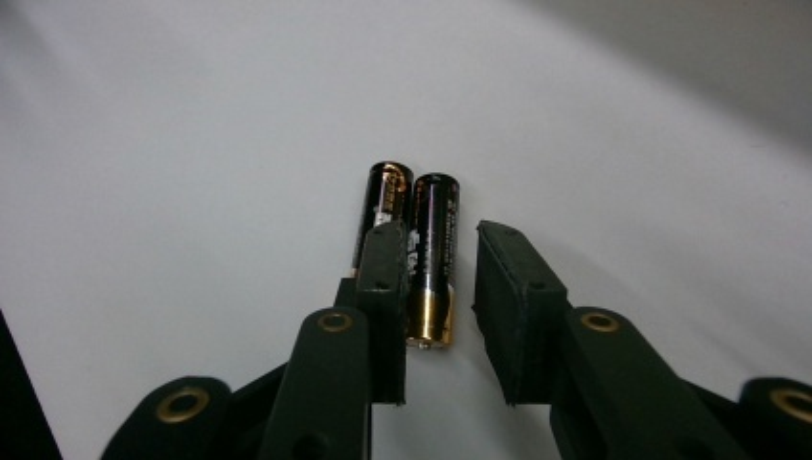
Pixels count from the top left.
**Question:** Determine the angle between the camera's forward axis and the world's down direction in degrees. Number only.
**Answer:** 25

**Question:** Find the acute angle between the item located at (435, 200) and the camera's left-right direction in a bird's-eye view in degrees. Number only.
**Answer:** 87

